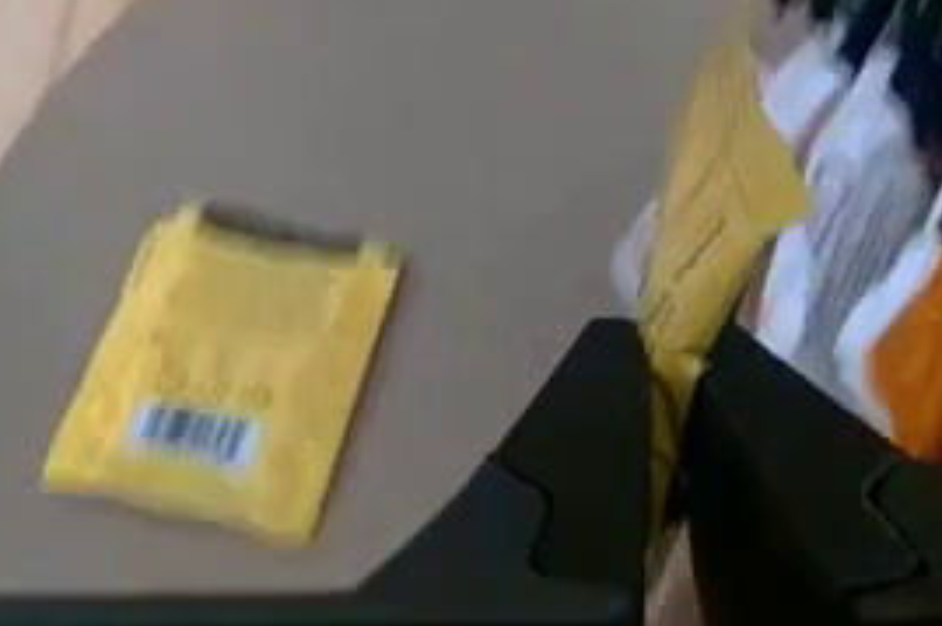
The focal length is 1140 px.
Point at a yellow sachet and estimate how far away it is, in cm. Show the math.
Pixel: (197, 435)
Endpoints: (174, 512), (265, 240)
Span in the image = √((265 - 174)² + (512 - 240)²) = 287 px
Actual span ≈ 6.8 cm
Depth = focal length · actual span / span in the image = 1140 · 6.8 / 287 = 27.0 cm
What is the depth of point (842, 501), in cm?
6.9
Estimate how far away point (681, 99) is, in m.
0.31
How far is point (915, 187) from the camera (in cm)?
21.0
